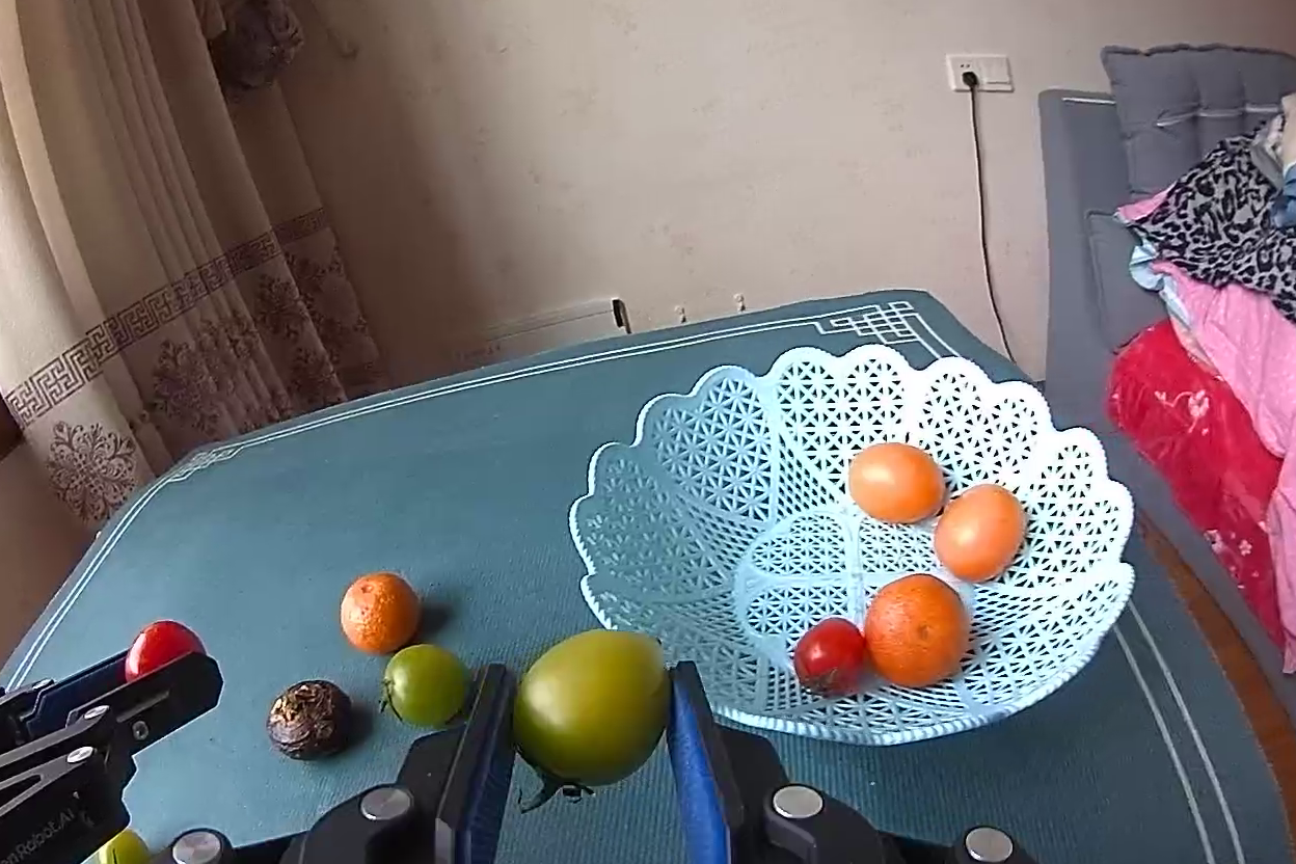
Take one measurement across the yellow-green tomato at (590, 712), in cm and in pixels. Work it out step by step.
Physical size ≈ 2.9 cm
Edge pixels: (583, 785), (600, 629)
Size in the image = √((600 − 583)² + (785 − 629)²) = 157 px
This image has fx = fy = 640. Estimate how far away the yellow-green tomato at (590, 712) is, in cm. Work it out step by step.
Distance from the camera = focal length × physical size / size in the image = 640 × 2.9 / 157 = 11.8 cm
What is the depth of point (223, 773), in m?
0.259
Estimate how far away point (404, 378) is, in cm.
155.9
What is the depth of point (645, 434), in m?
0.289
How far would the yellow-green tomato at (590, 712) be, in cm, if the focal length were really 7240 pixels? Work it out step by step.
Distance from the camera = focal length × physical size / size in the image = 7240 × 2.9 / 157 = 133.7 cm
